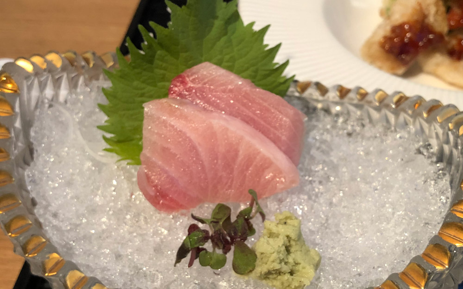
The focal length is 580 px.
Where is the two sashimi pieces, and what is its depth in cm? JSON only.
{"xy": [217, 141], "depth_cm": 22.3}
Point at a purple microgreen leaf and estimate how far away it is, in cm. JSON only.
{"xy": [243, 258], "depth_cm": 19.4}
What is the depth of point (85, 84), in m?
0.270
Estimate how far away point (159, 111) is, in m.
0.226
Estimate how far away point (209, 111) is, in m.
0.230
